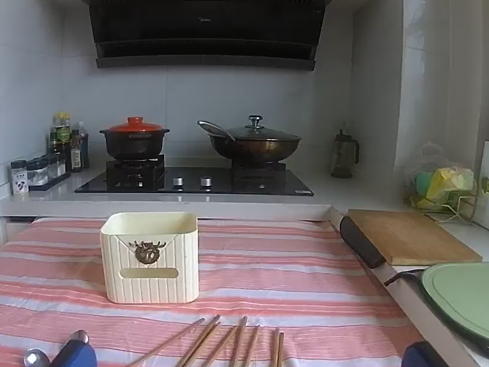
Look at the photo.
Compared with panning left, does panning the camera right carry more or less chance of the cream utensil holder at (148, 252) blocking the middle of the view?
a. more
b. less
b. less
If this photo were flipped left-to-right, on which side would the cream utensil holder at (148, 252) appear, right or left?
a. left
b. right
b. right
